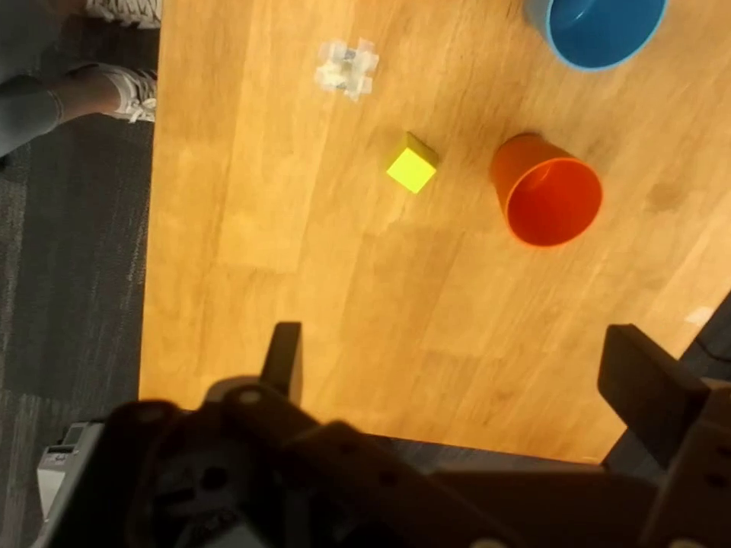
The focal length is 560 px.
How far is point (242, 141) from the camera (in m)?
0.482
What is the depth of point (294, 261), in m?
0.552
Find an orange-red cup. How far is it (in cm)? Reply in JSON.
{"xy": [545, 194], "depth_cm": 49.6}
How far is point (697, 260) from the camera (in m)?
0.565
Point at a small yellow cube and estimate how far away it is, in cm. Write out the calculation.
Position in the image: (413, 166)
Edges: (399, 183), (426, 144)
Apparent size = √((426 − 399)² + (183 − 144)²) = 47 px
True size ≈ 4.1 cm
Depth = focal length × true size ÷ apparent size = 560 × 4.1 ÷ 47 = 48.9 cm
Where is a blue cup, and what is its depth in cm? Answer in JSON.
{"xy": [598, 30], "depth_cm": 40.7}
